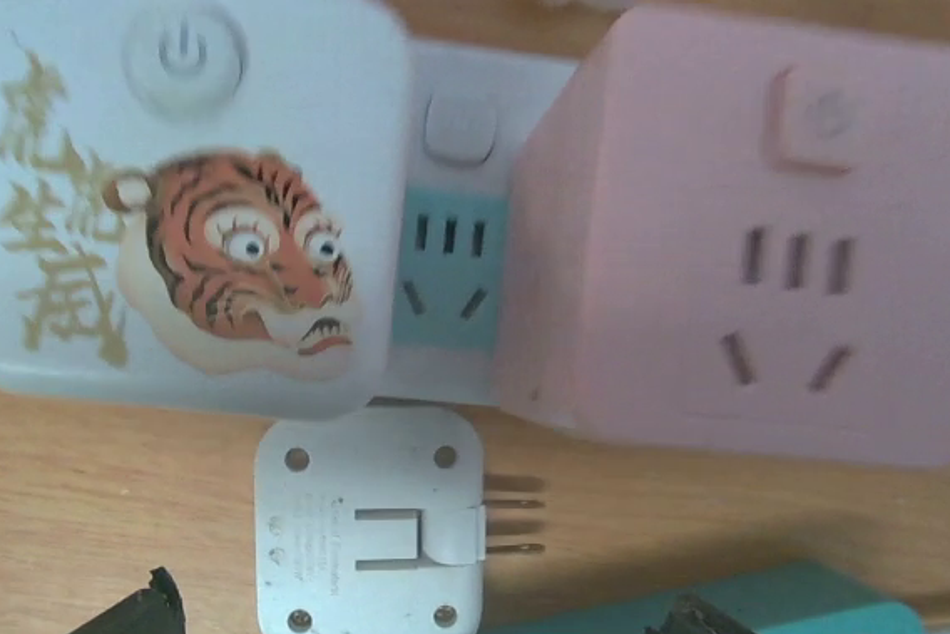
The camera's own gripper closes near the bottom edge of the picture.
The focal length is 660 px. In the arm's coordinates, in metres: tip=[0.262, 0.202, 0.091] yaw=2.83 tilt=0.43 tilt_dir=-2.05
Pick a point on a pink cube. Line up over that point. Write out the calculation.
Pink cube: pixel (736, 236)
Spot straight below the gripper: (399, 527)
Error right in the image ≈ 0.042 m
Error up in the image ≈ 0.057 m
Image right, in the arm's axes = (cos(yaw), sin(yaw)) = (cos(2.83), sin(2.83)) = (-0.952, 0.307)
Image up, in the arm's axes = (-sin(yaw), cos(yaw)) = (-0.307, -0.952)
Move = error right × image right + error up × image up = 0.042 × (-0.952, 0.307) + 0.057 × (-0.307, -0.952) = (-0.057, -0.041) m
New position = tip + move = (0.262, 0.202) + (-0.057, -0.041) = (0.205, 0.161) m
Length of the move = √((-0.057)² + (-0.041)²) = 0.070 m
Lined up before moving (within 0.02 m)? 0.070 ≥ 0.02, so no
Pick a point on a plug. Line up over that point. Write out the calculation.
Plug: pixel (370, 561)
Spot straight below the gripper: (399, 527)
Error right in the image ≈ -0.008 m
Error up in the image ≈ -0.008 m
Image right, in the arm's axes = (cos(yaw), sin(yaw)) = (cos(2.83), sin(2.83)) = (-0.952, 0.307)
Image up, in the arm's axes = (-sin(yaw), cos(yaw)) = (-0.307, -0.952)
Move = error right × image right + error up × image up = -0.008 × (-0.952, 0.307) + (-0.008) × (-0.307, -0.952) = (0.010, 0.005) m
New position = tip + move = (0.262, 0.202) + (0.010, 0.005) = (0.272, 0.207) m
Length of the move = √(0.010² + 0.005²) = 0.011 m
Lined up before moving (within 0.02 m)? 0.011 < 0.02, so yes
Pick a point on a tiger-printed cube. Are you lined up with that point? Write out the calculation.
Tiger-printed cube: pixel (153, 201)
Spot straight below the gripper: (399, 527)
Error right in the image ≈ -0.035 m
Error up in the image ≈ 0.059 m
Image right, in the arm's axes = (cos(yaw), sin(yaw)) = (cos(2.83), sin(2.83)) = (-0.952, 0.307)
Image up, in the arm's axes = (-sin(yaw), cos(yaw)) = (-0.307, -0.952)
Move = error right × image right + error up × image up = -0.035 × (-0.952, 0.307) + 0.059 × (-0.307, -0.952) = (0.015, -0.067) m
New position = tip + move = (0.262, 0.202) + (0.015, -0.067) = (0.277, 0.135) m
Length of the move = √(0.015² + (-0.067)²) = 0.069 m
Lined up (within 0.02 m)? 0.069 ≥ 0.02, so no
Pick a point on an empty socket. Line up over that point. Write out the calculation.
Empty socket: pixel (445, 268)
Spot straight below the gripper: (399, 527)
Error right in the image ≈ 0.009 m
Error up in the image ≈ 0.061 m
Image right, in the arm's axes = (cos(yaw), sin(yaw)) = (cos(2.83), sin(2.83)) = (-0.952, 0.307)
Image up, in the arm's axes = (-sin(yaw), cos(yaw)) = (-0.307, -0.952)
Move = error right × image right + error up × image up = 0.009 × (-0.952, 0.307) + 0.061 × (-0.307, -0.952) = (-0.027, -0.055) m
New position = tip + move = (0.262, 0.202) + (-0.027, -0.055) = (0.235, 0.147) m
Length of the move = √((-0.027)² + (-0.055)²) = 0.061 m
Lined up before moving (within 0.02 m)? 0.061 ≥ 0.02, so no
